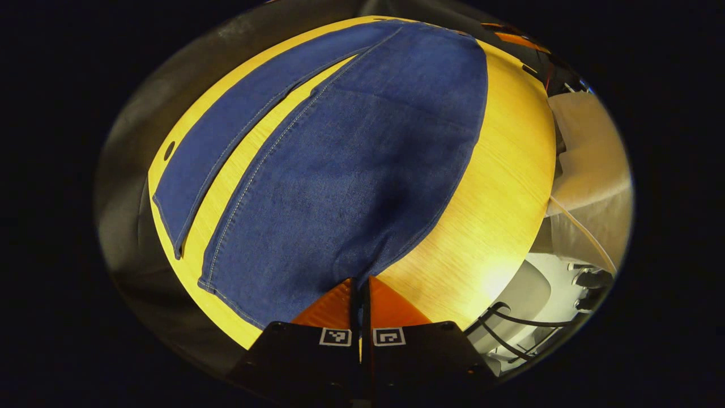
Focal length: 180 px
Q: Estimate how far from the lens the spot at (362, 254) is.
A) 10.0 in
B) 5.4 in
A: B)
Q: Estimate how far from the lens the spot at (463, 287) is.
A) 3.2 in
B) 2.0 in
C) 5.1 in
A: C)
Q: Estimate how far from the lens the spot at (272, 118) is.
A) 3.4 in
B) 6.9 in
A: B)
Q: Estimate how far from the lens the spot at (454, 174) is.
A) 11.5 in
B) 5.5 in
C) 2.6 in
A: B)
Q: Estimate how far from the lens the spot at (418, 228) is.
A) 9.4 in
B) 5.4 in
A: B)
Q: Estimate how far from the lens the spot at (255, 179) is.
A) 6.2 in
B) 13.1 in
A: A)
